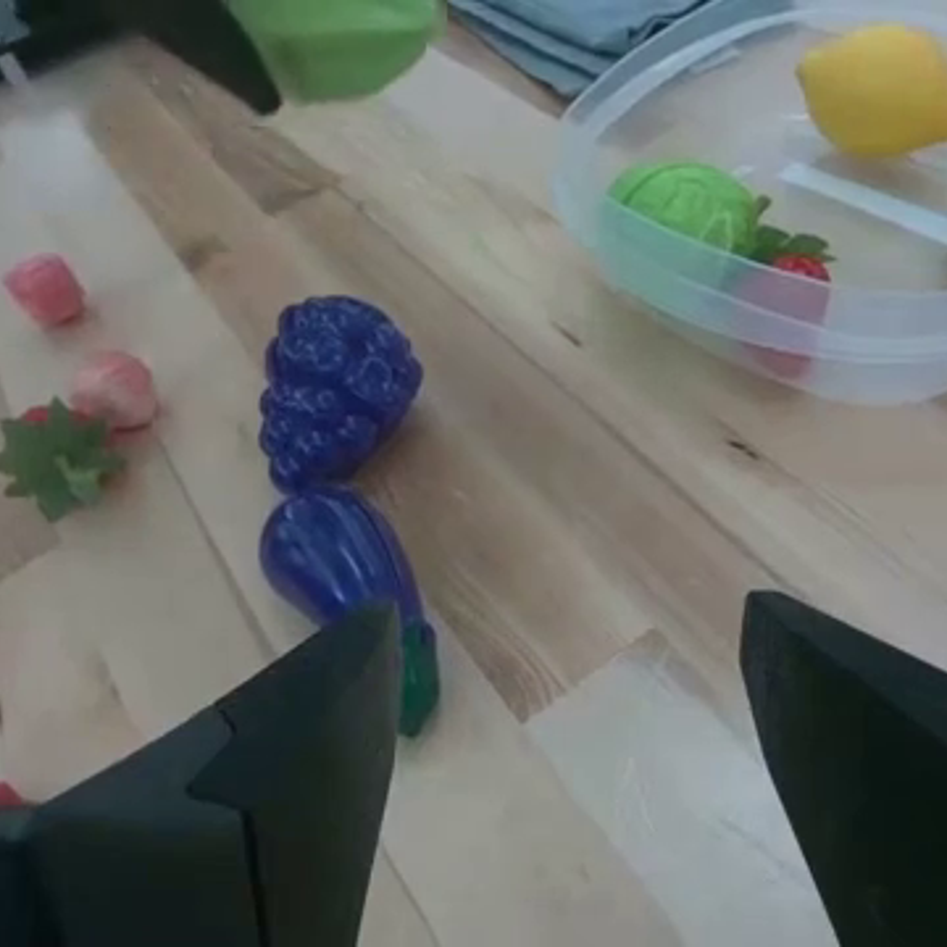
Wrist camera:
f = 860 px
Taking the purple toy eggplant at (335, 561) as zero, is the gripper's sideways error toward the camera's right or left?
Right.
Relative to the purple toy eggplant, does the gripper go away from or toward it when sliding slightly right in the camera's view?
Away from.
